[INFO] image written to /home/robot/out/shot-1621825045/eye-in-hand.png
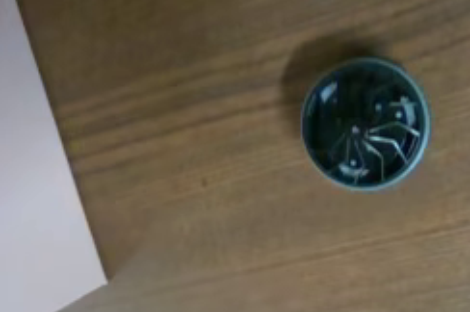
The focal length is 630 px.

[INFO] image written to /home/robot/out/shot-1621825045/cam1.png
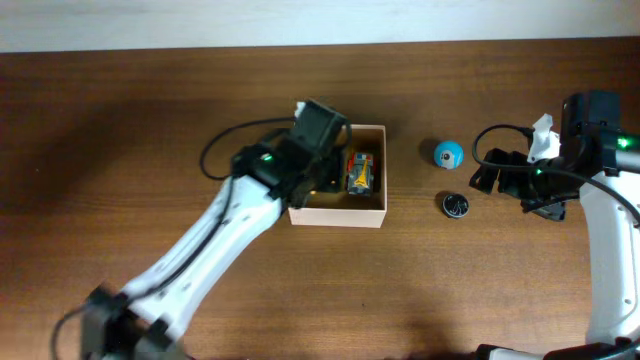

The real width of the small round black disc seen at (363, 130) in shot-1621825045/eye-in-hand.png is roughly 5.2 centimeters.
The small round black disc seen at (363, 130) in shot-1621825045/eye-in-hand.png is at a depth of 25.4 centimeters.
